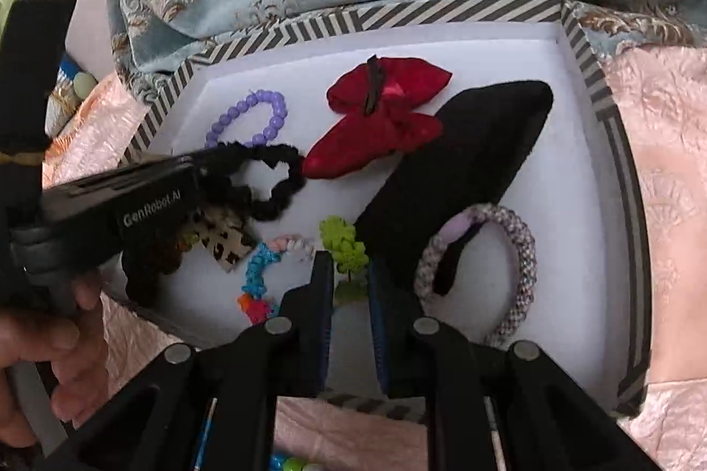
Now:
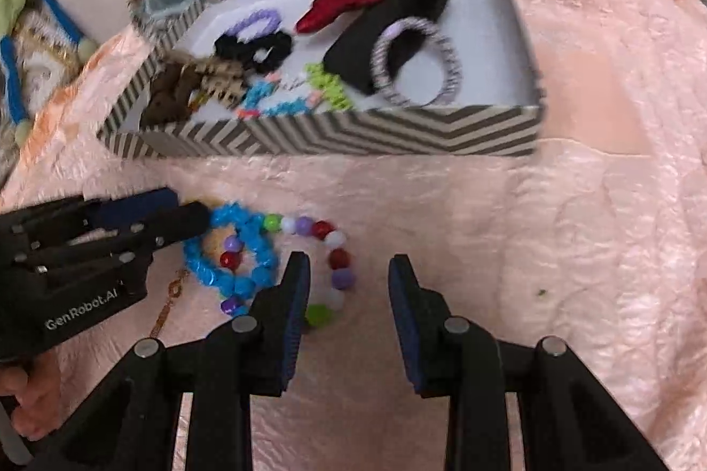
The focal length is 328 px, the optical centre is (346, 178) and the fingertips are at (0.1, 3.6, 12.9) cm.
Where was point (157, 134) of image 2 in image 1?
[148, 313]
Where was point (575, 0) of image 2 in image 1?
[675, 112]
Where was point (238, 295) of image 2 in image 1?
out of view
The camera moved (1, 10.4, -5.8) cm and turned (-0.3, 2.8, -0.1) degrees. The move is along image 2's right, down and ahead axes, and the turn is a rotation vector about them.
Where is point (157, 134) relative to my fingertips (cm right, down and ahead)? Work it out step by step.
Same point in image 1: (148, 313)
Lens distortion: too large to triangulate
Depth: about 19.6 cm
Right of the camera: about -12.8 cm
Down from the camera: about -3.0 cm
Offset = (right, down, depth) - fingertips = (-12.8, -3.0, 19.6) - (0.1, 3.6, 12.9) = (-12.9, -6.6, 6.7) cm
Between the fingers? no
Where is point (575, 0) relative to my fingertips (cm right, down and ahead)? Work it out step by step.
Same point in image 1: (675, 112)
Lens distortion: too large to triangulate
Depth: about 18.8 cm
Right of the camera: about 18.7 cm
Down from the camera: about -14.5 cm
Offset = (right, down, depth) - fingertips = (18.7, -14.5, 18.8) - (0.1, 3.6, 12.9) = (18.6, -18.1, 5.9) cm
Between the fingers? no
